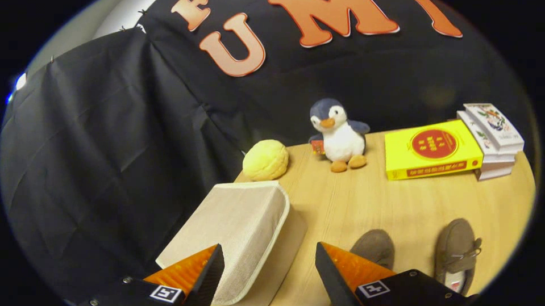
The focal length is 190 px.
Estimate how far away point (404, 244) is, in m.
0.26
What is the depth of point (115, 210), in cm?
65.9
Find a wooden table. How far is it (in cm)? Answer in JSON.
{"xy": [354, 197], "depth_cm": 42.6}
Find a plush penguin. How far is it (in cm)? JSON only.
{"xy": [340, 135], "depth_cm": 47.8}
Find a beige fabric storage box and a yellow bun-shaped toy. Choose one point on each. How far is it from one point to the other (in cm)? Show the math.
Beige fabric storage box: at (234, 237), depth ≈ 27.5 cm
Yellow bun-shaped toy: at (266, 159), depth ≈ 59.4 cm
Offset across the image ≈ 16.8 cm
Depth offset = 59.4 − 27.5 = 31.9 cm
Total distance = √(offset across the image² + depth offset²) = √(16.8² + 31.9²) = 36.1 cm
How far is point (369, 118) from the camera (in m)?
0.61
